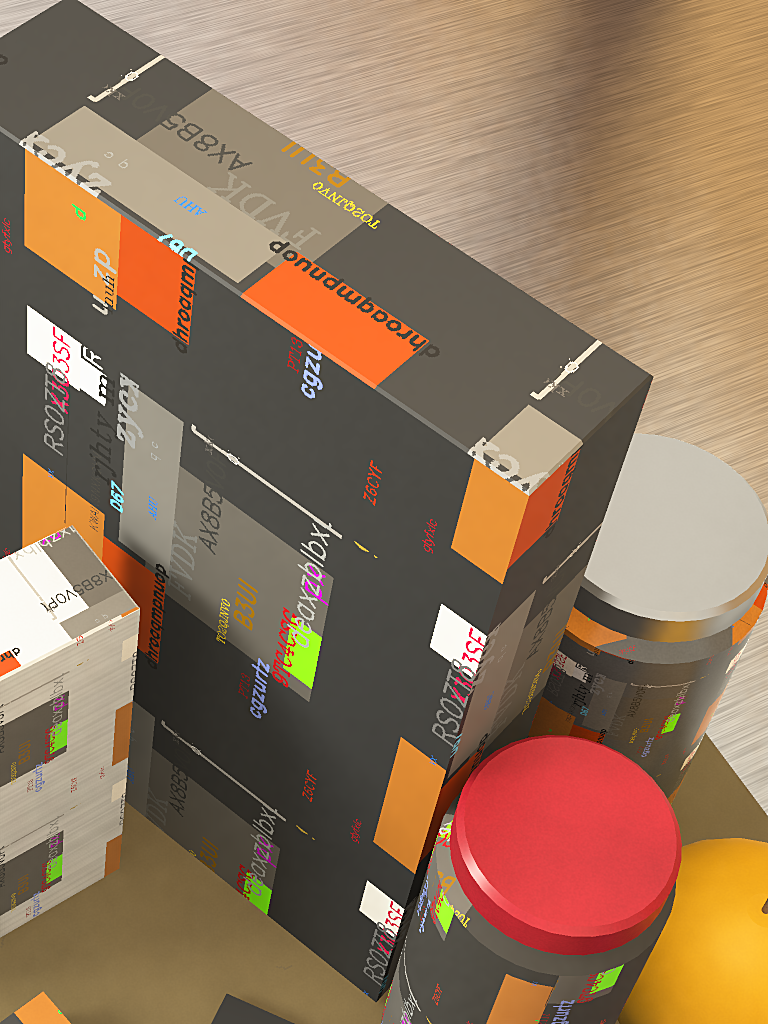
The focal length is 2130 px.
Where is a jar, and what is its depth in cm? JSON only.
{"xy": [540, 891], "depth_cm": 58.2}
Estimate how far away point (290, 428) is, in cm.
54.9
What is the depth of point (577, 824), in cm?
59.7
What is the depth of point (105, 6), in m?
1.99
